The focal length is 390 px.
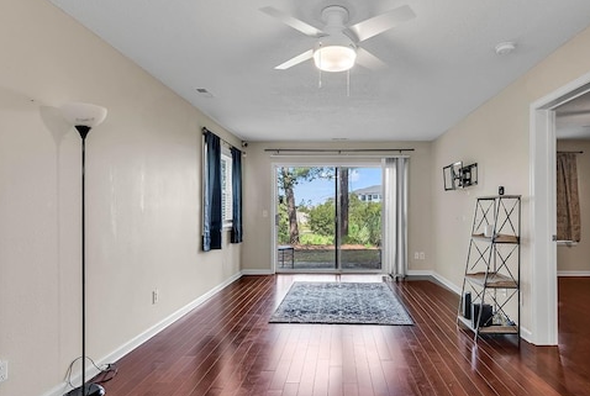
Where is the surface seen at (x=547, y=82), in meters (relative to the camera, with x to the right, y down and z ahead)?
(2.05, -0.94, 3.04)

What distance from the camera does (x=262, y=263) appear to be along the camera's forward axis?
7197mm

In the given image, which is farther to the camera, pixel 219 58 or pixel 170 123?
pixel 170 123

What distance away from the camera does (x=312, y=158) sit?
23.5 ft

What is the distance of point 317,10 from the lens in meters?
2.47

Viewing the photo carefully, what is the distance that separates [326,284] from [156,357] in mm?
3298

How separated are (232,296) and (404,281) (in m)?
2.83

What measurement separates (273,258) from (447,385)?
4.89 m

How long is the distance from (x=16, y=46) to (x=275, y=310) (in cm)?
336

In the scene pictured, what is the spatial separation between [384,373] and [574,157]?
19.4 feet

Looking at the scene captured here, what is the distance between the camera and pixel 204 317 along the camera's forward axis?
4325mm

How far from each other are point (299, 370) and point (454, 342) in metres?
1.48

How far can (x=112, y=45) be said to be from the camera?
10.3 feet

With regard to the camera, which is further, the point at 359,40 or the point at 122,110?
the point at 122,110

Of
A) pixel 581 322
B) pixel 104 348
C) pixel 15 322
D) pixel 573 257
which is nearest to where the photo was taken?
pixel 15 322

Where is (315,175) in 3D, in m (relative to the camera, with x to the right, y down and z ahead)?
(0.40, -0.41, 7.30)

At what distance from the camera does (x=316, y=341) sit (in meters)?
3.45

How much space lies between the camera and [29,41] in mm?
2394

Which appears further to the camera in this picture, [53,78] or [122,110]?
[122,110]

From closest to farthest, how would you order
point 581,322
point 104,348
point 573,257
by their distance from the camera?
1. point 104,348
2. point 581,322
3. point 573,257

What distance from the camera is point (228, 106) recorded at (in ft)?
15.9

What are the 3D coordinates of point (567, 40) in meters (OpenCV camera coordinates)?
(1.99, -1.15, 2.74)

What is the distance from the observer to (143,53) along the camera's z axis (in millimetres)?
3279
